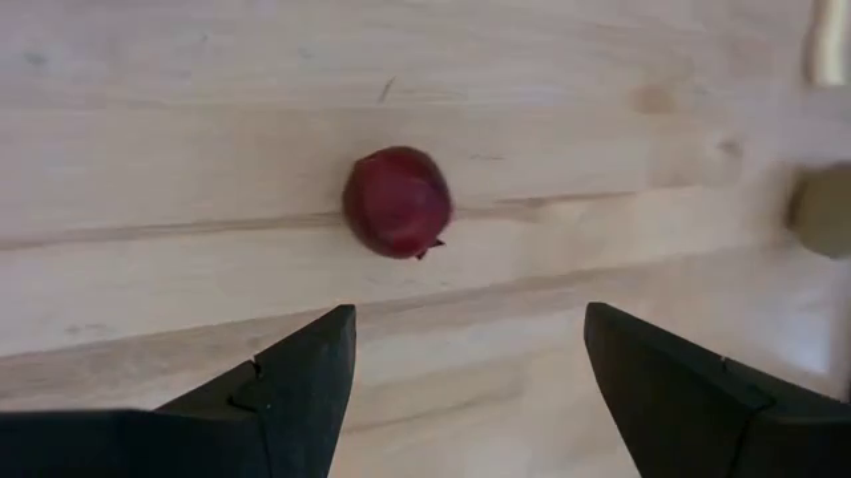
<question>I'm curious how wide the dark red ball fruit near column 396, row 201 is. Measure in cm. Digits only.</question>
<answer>4.7</answer>
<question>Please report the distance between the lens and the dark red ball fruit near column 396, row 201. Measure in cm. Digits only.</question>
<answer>17.4</answer>
